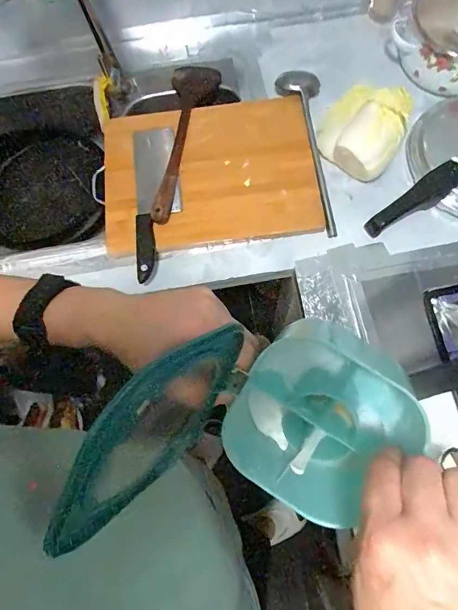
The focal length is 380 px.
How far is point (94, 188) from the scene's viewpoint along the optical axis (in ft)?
2.25

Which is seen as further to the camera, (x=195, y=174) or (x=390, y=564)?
(x=195, y=174)

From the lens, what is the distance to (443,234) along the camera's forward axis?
63.5cm

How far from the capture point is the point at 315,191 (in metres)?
0.65

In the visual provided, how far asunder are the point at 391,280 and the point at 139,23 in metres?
0.72

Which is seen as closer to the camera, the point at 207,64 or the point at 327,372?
the point at 327,372

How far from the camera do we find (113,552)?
257mm

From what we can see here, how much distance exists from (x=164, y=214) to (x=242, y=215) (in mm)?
134

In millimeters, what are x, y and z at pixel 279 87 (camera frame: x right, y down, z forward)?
(96, -416, 703)

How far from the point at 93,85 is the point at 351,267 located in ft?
1.98

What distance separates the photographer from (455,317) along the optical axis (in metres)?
0.59

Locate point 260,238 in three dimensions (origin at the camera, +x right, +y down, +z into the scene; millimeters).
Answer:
(55, -116, 651)

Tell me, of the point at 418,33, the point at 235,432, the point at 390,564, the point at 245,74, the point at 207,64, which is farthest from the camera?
the point at 245,74

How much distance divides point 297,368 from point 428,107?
0.62m

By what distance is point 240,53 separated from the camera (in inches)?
32.00

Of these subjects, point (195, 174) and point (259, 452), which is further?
point (195, 174)

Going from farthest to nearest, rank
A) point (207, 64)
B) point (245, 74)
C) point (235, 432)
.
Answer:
point (245, 74), point (207, 64), point (235, 432)

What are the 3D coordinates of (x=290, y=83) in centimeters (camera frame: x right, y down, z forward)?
(11.5, -41.4, 68.7)

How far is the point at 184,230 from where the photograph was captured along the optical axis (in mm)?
650

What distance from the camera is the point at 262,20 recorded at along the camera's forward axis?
30.77 inches

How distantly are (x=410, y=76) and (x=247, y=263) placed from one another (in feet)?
1.58

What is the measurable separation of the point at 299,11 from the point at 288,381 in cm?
81.7

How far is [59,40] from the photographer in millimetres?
712
